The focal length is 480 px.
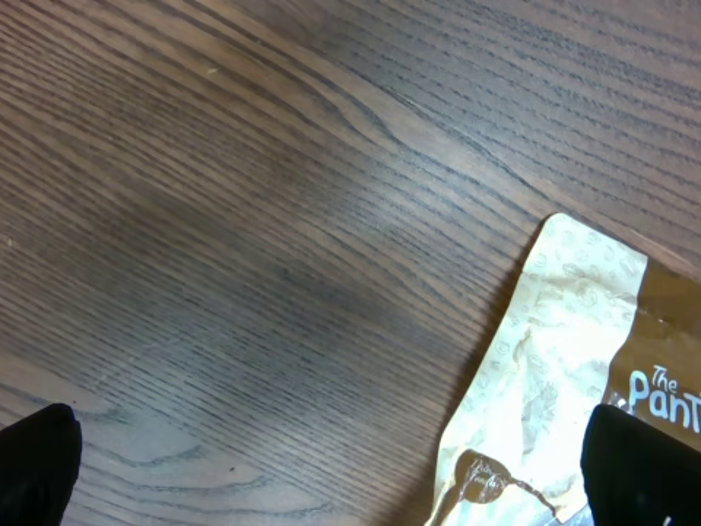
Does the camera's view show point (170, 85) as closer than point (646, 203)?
Yes

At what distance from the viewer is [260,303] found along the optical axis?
0.190m

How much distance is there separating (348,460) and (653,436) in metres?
0.147

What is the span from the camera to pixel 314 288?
0.190 m

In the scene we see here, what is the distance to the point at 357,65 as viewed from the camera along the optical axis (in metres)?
0.175

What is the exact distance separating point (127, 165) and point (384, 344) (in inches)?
4.85

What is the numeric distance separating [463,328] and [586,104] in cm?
9.8

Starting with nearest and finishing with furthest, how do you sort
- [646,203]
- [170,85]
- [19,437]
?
[19,437], [170,85], [646,203]

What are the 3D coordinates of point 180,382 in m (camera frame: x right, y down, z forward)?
(-0.071, 0.050, 0.194)

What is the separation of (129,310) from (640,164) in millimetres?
210

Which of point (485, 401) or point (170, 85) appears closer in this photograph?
point (170, 85)

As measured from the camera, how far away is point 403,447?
0.679 ft

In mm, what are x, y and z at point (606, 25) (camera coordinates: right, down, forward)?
(94, -87, 179)

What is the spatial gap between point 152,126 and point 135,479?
0.151 m

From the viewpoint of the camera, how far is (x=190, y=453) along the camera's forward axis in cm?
20.1

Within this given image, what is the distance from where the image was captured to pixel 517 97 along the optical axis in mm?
181

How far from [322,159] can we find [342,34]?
4.6cm

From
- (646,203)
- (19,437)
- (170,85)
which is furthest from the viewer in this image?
(646,203)

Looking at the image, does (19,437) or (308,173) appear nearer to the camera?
(19,437)

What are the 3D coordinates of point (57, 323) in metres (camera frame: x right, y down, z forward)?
(-0.119, 0.025, 0.186)

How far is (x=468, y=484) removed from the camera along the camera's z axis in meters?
0.201

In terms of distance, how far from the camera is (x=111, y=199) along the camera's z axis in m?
0.178

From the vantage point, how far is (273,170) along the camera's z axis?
0.590ft
